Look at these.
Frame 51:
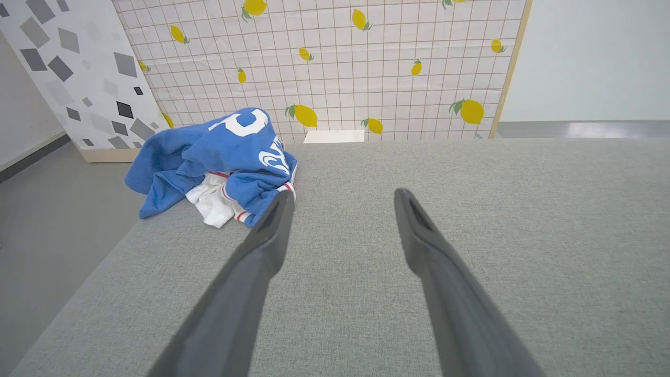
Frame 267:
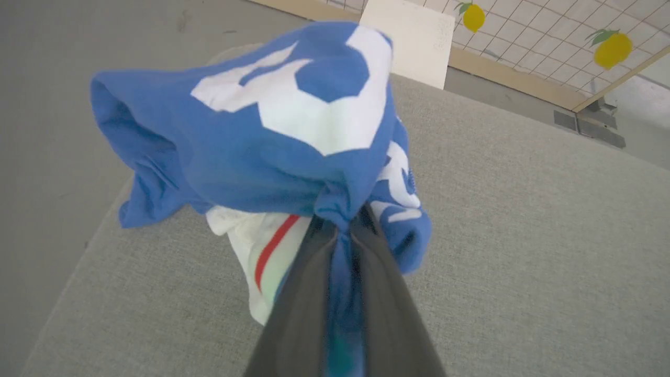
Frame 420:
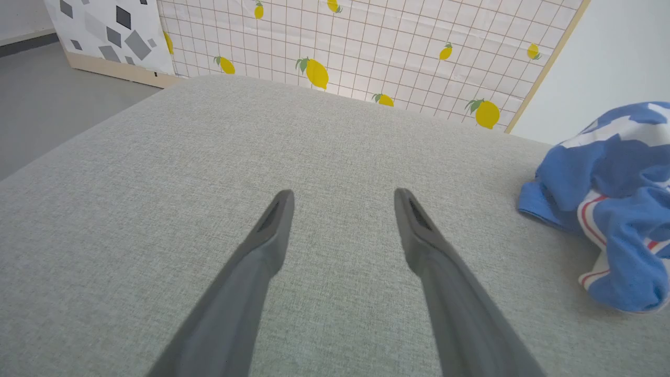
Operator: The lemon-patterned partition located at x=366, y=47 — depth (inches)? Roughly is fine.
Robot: ~31 inches
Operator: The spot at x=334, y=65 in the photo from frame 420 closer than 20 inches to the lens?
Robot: no
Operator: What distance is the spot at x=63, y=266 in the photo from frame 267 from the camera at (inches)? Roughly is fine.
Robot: ~19 inches
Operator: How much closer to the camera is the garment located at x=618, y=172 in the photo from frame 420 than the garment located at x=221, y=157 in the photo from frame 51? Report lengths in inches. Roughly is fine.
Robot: 4 inches
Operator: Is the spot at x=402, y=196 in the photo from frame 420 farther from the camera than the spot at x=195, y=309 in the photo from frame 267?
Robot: no
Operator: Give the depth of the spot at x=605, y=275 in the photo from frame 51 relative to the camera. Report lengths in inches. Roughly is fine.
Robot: ~8 inches
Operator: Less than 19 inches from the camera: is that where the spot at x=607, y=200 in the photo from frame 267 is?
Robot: yes
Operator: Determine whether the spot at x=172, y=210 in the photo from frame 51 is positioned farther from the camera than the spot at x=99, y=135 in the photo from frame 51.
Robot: no
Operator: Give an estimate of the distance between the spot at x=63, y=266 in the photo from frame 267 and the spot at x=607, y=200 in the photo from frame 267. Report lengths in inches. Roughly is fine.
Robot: ~34 inches
